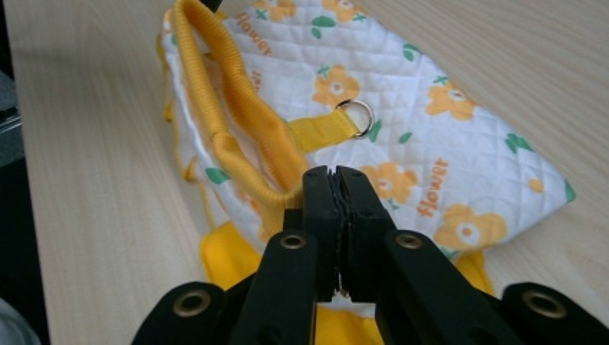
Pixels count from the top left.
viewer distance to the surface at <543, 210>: 13.7 cm
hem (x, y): <244, 135>
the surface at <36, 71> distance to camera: 25.6 cm
